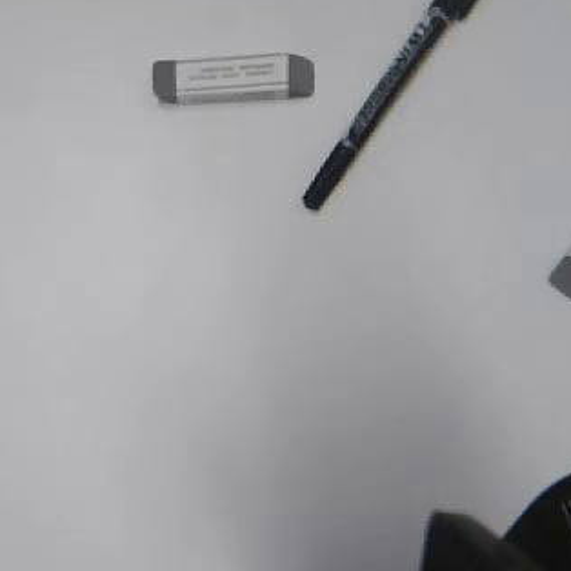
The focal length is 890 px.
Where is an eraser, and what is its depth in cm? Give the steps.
Position in the image: (259, 77)
Edge pixels: (153, 82), (313, 75)
Apparent size = sqrt((313 - 153)^2 + (82 - 75)^2) = 160 px
Actual size ≈ 6.5 cm
Distance = focal length * actual size / apparent size = 890 * 6.5 / 160 = 36.2 cm
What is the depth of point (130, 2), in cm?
38.1
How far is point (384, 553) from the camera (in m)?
0.34
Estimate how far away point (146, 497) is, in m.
0.35
